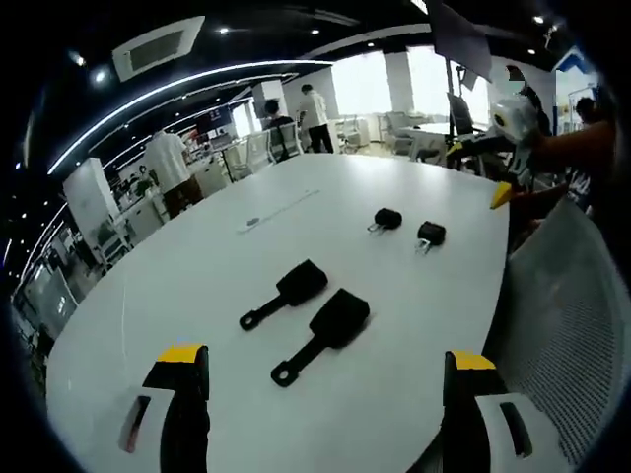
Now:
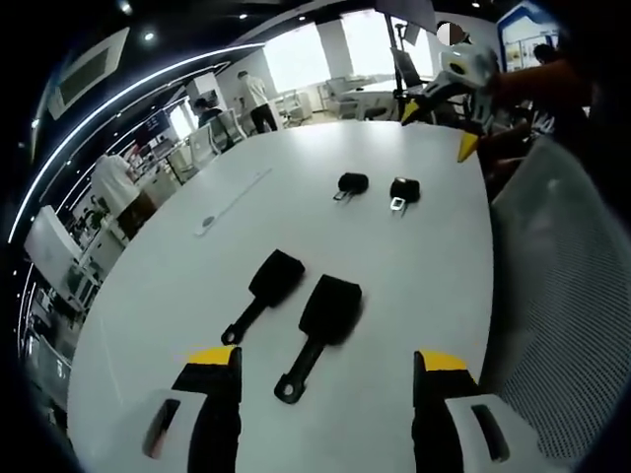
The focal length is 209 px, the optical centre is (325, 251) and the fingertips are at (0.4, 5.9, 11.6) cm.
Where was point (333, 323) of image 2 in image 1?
[338, 329]
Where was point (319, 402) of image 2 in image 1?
[309, 391]
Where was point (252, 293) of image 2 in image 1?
[278, 289]
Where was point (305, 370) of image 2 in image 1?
[303, 362]
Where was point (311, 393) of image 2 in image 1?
[303, 382]
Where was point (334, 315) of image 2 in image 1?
[341, 323]
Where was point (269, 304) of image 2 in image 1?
[290, 302]
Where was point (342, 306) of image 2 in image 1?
[350, 318]
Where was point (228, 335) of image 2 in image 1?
[246, 318]
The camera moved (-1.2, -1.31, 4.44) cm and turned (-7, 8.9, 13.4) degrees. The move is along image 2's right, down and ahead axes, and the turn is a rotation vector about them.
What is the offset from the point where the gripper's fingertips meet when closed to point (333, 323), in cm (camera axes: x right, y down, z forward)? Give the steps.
Match in image 1: (338, 329)
Lens distortion: small
With the camera's turn undone = (338, 329) rotated by (7, -8.9, -13.4) degrees = (320, 300)
Disparity in y = 300 - 323 = -23 px
Pixels from centre = 300 - 251 = 49 px
Depth = (focal length * move down - pixels from centre * move ahead) / disparity = (209 * (-1.31) - 49 * 4.44) / (-23) = (-273.79 - 217.56) / (-23) = -491.35 / (-23) = 21.4 cm
Right of the camera ≈ 0.9 cm
Down from the camera ≈ 7.6 cm
From the fingertips = (right, down, depth) - fingertips = (0.9, 7.6, 21.4) - (0.4, 5.9, 11.6) = (0.5, 1.7, 9.8) cm
Would the fingertips close on that exact spot? no
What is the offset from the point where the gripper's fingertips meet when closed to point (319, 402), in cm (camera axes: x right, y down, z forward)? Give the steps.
Match in image 1: (309, 391)
Lens distortion: too large to triangulate
Estimated depth ≈ 17.5 cm
Right of the camera ≈ -0.5 cm
Down from the camera ≈ 15.6 cm
From the fingertips = (right, down, depth) - fingertips = (-0.5, 15.6, 17.5) - (0.4, 5.9, 11.6) = (-0.9, 9.7, 5.9) cm
Would the fingertips close on that exact spot? no
